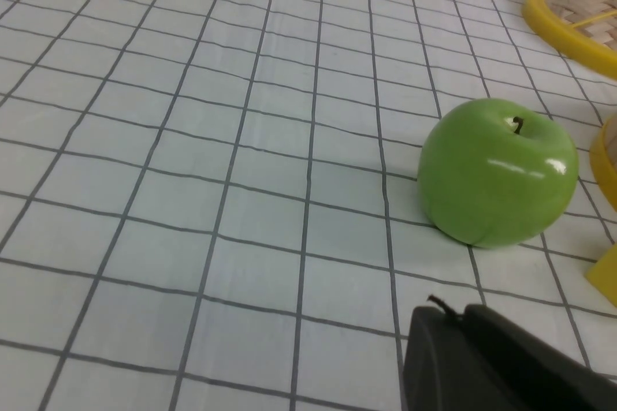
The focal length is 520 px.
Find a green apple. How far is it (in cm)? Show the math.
Pixel: (497, 175)
Edges: (464, 242), (526, 108)
Size in the image = sqrt((526 - 464)^2 + (242 - 108)^2) = 148 px
Actual size: about 7.7 cm
Distance = focal length * actual size / size in the image = 520 * 7.7 / 148 = 27.1 cm
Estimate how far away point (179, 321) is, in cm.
23.0
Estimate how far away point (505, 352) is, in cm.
9.6
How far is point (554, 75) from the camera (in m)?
0.477
